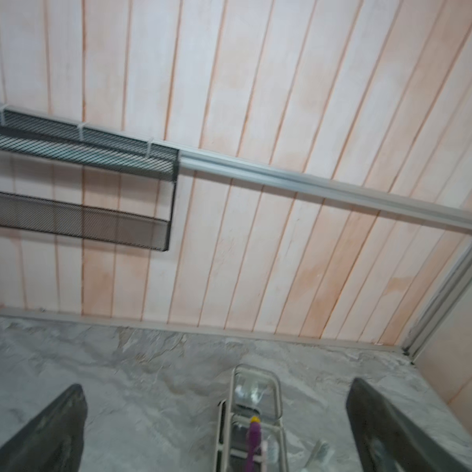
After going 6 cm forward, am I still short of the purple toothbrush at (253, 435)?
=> Yes
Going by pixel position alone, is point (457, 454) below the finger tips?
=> Yes
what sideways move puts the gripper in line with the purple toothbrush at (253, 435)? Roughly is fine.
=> 4 cm right
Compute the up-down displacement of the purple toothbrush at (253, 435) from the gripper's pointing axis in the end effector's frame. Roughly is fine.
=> 22 cm down
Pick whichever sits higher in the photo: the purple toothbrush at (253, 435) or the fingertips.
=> The fingertips
